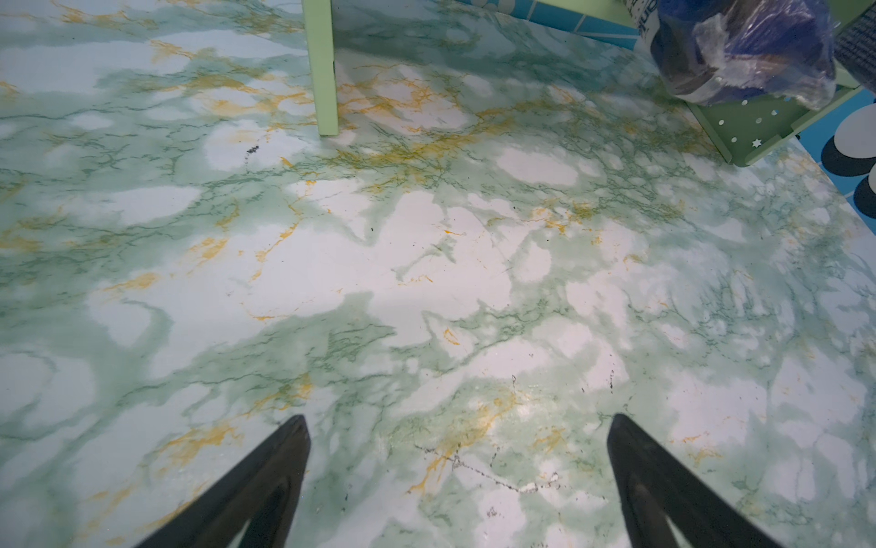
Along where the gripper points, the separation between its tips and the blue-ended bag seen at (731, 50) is 9 centimetres.
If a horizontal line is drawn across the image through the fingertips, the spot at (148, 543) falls below it.
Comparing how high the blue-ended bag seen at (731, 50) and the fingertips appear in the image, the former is higher.
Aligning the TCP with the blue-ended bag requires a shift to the right.
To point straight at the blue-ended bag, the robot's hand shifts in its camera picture up.
